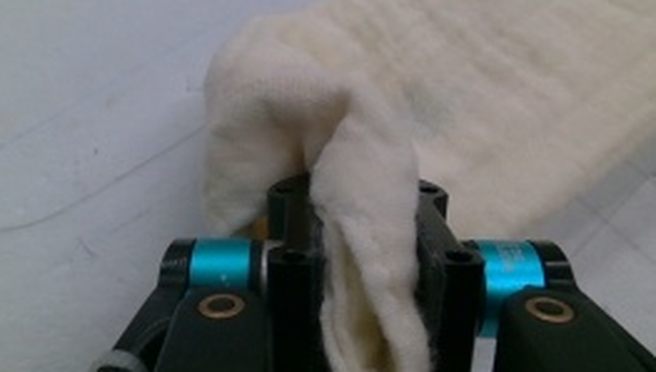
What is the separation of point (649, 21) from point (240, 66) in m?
0.11

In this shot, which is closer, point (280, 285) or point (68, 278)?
point (280, 285)

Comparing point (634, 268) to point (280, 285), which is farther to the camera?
point (634, 268)

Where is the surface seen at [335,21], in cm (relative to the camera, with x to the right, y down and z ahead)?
(0.1, -3.6, 12.0)

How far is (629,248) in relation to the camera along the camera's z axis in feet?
0.42

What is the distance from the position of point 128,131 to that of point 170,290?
6.2cm

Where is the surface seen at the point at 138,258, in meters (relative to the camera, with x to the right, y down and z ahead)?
(-0.041, 0.015, 0.113)

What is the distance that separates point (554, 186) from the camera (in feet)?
0.40

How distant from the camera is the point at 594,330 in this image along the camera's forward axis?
0.211ft

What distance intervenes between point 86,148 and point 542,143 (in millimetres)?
106

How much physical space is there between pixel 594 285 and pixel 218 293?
0.296 ft

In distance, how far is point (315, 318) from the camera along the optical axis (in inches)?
3.07

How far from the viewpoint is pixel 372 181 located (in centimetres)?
8.5

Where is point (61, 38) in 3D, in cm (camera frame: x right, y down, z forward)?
(-7.0, -3.9, 13.9)

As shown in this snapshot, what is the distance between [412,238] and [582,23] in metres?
0.09

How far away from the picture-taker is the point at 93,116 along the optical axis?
129mm

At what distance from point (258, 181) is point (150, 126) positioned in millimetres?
49

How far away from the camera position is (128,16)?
14.6 cm

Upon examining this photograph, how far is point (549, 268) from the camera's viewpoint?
80 millimetres

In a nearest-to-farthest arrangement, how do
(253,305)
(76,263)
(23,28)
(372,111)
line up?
1. (253,305)
2. (372,111)
3. (76,263)
4. (23,28)

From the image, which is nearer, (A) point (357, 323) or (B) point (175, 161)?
(A) point (357, 323)

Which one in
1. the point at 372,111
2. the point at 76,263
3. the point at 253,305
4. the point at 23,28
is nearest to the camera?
the point at 253,305

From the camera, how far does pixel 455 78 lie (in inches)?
5.19
